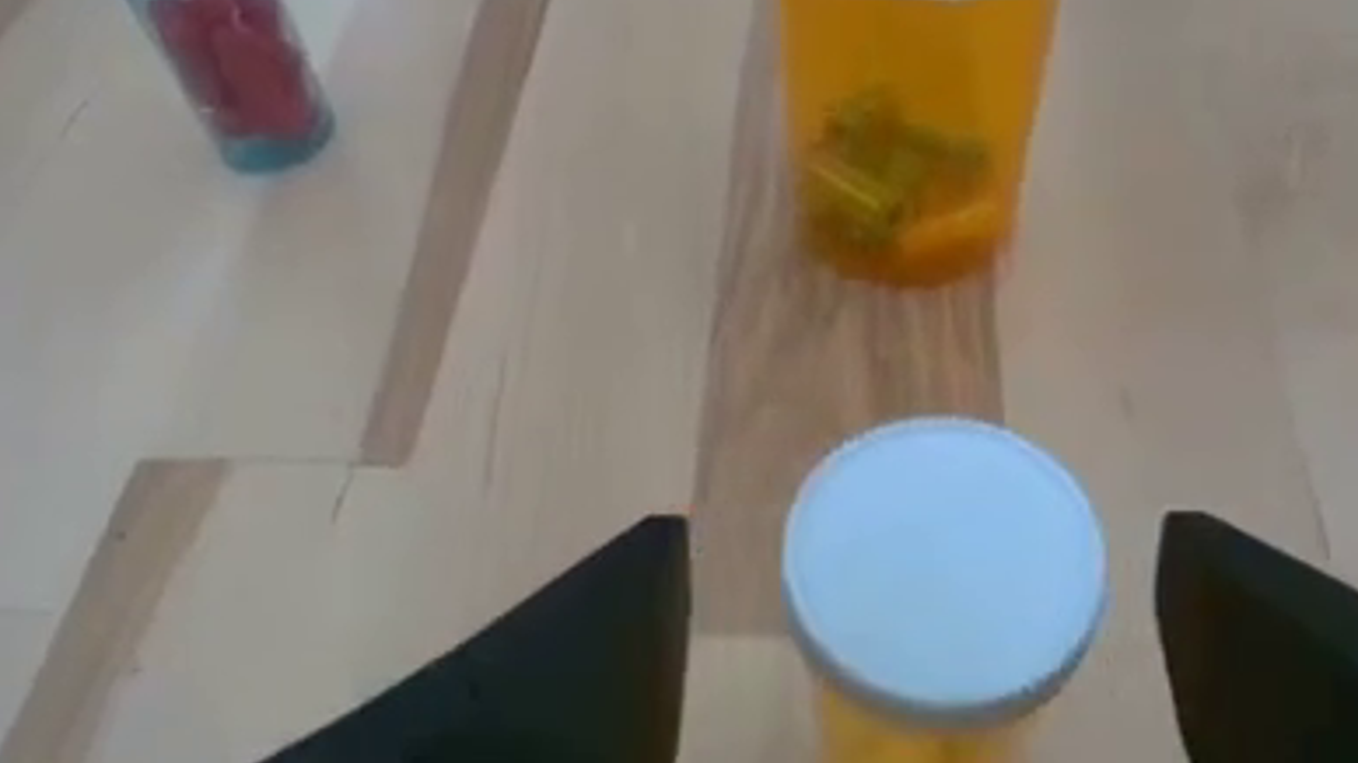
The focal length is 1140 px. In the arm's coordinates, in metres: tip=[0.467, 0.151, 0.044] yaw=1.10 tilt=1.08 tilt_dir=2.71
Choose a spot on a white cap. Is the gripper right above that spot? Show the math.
White cap: pixel (939, 554)
Going straight down, the gripper lands at: (897, 549)
Gap right in the image ≈ 0.003 m
Gap up in the image ≈ -0.010 m
Image right, in the arm's axes = (cos(yaw), sin(yaw)) = (cos(1.10), sin(1.10)) = (0.454, 0.891)
Image up, in the arm's axes = (-sin(yaw), cos(yaw)) = (-0.891, 0.454)
Move = gap right × image right + gap up × image up = 0.003 × (0.454, 0.891) + (-0.010) × (-0.891, 0.454) = (0.010, -0.002) m
Goal = tip + move = (0.467, 0.151) + (0.010, -0.002) = (0.477, 0.149) m
Length of the move = √(0.010² + (-0.002)²) = 0.010 m
Lined up (within 0.02 m)? 0.010 < 0.02, so yes
